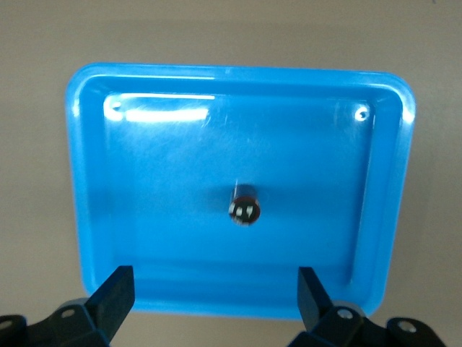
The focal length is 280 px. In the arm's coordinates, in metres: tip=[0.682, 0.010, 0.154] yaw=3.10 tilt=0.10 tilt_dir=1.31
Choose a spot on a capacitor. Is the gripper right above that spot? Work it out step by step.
Capacitor: pixel (244, 205)
Where the gripper would land: (227, 207)
Offset right in the picture ≈ 0.018 m
Offset up in the picture ≈ 0.015 m
Picture right, in the arm's axes = (cos(yaw), sin(yaw)) = (cos(3.10), sin(3.10)) = (-0.999, 0.042)
Picture up, in the arm's axes = (-sin(yaw), cos(yaw)) = (-0.042, -0.999)
Move = offset right * picture right + offset up * picture up = 0.018 * (-0.999, 0.042) + 0.015 * (-0.042, -0.999) = (-0.019, -0.014) m
New position = tip + move = (0.682, 0.010) + (-0.019, -0.014) = (0.663, -0.004) m
Distance to move = sqrt((-0.019)^2 + (-0.014)^2) = 0.024 m
Lined up (within 0.02 m)? 0.024 >= 0.02, so no
